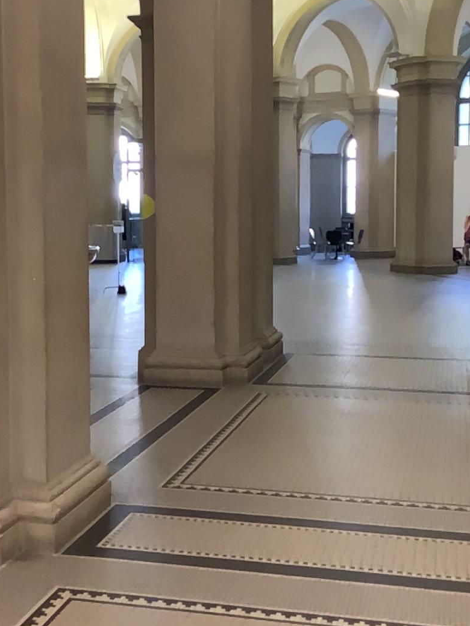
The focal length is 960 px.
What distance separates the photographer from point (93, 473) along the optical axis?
186 inches

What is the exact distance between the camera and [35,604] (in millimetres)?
3798

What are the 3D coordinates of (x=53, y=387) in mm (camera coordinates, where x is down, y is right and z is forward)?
(342, -836, 4442)

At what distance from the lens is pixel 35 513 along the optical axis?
4.36 meters

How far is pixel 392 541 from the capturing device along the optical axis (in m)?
4.51

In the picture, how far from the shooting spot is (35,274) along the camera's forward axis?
4.31m

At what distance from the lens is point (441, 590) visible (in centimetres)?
396

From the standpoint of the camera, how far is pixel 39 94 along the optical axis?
4.20 m

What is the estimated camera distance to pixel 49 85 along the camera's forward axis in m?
4.21

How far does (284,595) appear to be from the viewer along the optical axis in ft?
12.8
